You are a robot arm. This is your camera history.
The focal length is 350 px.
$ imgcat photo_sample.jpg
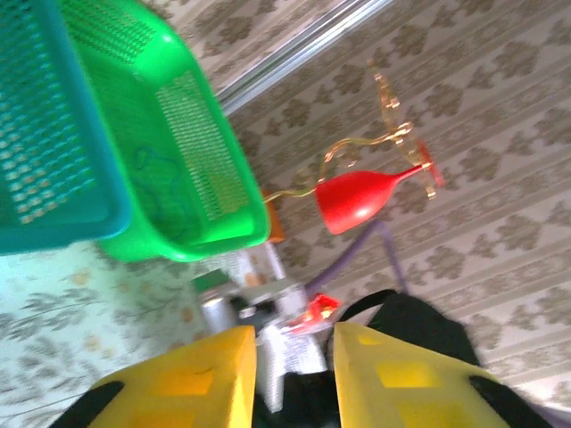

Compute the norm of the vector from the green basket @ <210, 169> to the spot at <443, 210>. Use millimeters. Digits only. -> 444
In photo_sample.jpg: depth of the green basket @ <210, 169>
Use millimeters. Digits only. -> 553
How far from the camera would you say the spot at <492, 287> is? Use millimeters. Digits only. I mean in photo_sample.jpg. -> 638
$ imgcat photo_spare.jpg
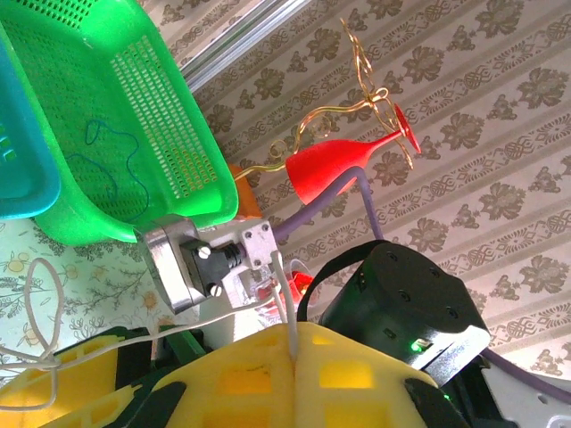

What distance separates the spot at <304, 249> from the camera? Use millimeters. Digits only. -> 725
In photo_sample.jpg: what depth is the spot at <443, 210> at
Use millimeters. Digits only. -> 667
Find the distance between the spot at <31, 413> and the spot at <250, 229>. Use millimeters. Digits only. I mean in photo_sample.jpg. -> 315
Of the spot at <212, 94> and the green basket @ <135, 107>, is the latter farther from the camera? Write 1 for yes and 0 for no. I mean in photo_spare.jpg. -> 0
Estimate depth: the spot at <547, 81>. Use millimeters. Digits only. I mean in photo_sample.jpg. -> 602
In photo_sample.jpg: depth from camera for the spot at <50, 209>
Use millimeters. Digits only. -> 290
